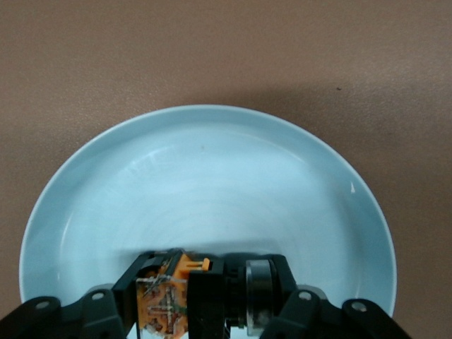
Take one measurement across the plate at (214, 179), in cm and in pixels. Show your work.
Physical span ~ 16.1 cm
Edges: (37, 201), (382, 212)
Span in pixels = sqrt((382 - 37)**2 + (212 - 201)**2) = 345 px
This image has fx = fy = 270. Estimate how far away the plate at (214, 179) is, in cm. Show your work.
Depth = focal length * physical span / span in pixels = 270 * 16.1 / 345 = 12.6 cm
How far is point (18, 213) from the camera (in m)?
0.151
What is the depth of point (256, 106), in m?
0.140
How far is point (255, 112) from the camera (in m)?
0.122
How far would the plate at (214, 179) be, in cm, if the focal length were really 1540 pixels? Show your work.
Depth = focal length * physical span / span in pixels = 1540 * 16.1 / 345 = 71.9 cm
